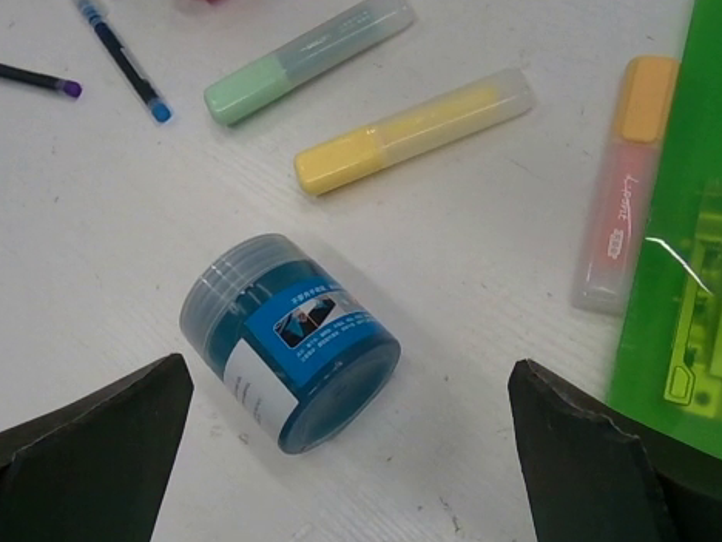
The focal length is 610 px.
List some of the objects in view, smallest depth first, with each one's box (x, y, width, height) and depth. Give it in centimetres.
blue plastic jar: [180, 235, 221, 219]; 22.6 cm
pink case with orange cap: [574, 56, 105, 259]; 25.4 cm
yellow tube: [295, 69, 239, 126]; 28.4 cm

